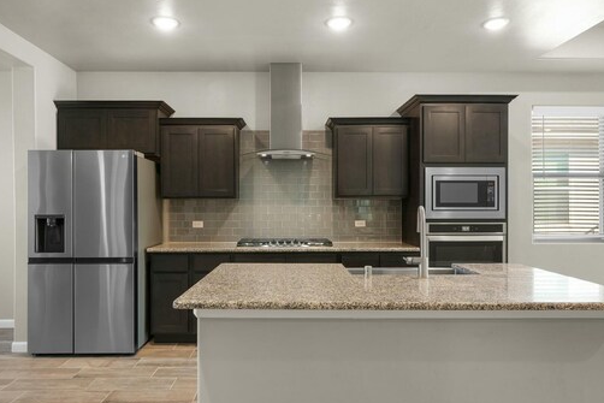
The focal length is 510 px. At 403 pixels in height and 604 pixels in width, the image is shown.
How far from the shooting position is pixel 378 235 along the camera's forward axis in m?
5.58

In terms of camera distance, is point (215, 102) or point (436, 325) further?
point (215, 102)

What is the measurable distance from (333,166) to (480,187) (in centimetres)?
146

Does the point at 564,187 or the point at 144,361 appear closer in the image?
the point at 144,361

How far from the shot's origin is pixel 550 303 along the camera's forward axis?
2.05 meters

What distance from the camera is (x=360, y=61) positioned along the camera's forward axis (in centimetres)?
519

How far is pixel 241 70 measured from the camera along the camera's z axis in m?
5.50

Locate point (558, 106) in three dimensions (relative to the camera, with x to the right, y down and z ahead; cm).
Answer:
(282, -104, 566)

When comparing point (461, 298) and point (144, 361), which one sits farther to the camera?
point (144, 361)

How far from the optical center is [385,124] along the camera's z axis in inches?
205

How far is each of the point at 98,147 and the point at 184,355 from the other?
2.18 m

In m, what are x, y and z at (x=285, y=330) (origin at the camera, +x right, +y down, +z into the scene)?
(-0.07, 0.57, 2.25)

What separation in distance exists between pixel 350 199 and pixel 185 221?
1.82 meters

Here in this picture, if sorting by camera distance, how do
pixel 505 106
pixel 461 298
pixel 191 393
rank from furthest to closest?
pixel 505 106 → pixel 191 393 → pixel 461 298

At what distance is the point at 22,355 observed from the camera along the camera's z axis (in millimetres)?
4470

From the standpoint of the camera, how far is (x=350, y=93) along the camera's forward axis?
18.4 feet

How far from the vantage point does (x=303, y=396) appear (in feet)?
7.34

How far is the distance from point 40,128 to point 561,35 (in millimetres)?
4698

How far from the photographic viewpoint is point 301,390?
7.34 ft

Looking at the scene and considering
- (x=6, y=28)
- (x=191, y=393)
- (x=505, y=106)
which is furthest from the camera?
(x=505, y=106)

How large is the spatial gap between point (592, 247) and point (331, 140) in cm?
309

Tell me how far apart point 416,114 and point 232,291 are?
11.0 ft

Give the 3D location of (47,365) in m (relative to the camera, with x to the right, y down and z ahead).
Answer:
(-2.13, 1.37, 4.18)
